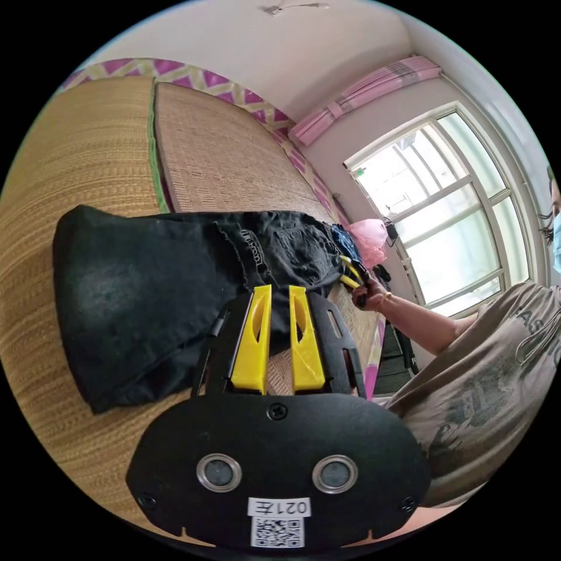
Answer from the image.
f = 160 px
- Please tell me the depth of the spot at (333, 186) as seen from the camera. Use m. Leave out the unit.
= 1.301
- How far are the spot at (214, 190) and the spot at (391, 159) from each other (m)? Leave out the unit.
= 1.657
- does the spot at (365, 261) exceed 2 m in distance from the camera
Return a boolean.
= false
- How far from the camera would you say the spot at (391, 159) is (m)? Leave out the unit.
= 1.038
